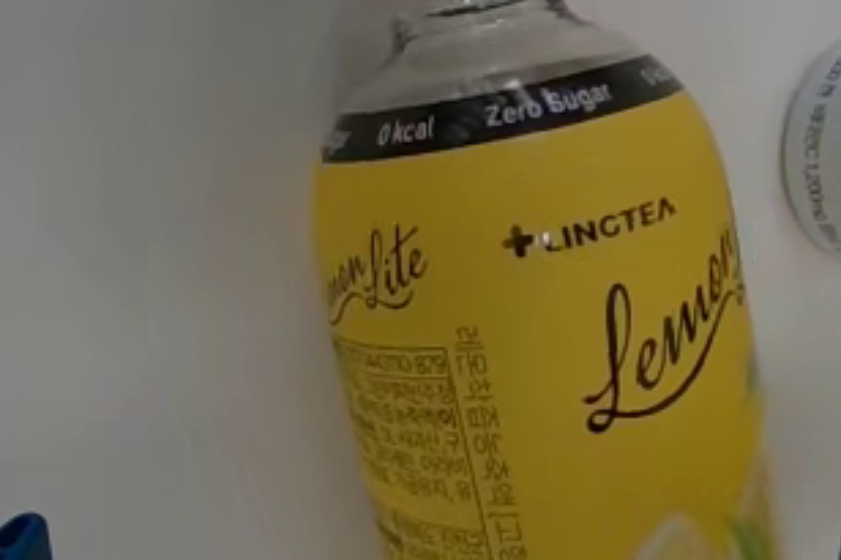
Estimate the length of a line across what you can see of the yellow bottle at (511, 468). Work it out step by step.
Physical span ≈ 5.8 cm
Edge pixels: (370, 492), (763, 426)
Apparent span = √((763 − 370)² + (492 − 426)²) = 399 px
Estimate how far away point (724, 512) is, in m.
0.147
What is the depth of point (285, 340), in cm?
18.6
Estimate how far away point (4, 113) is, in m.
0.165
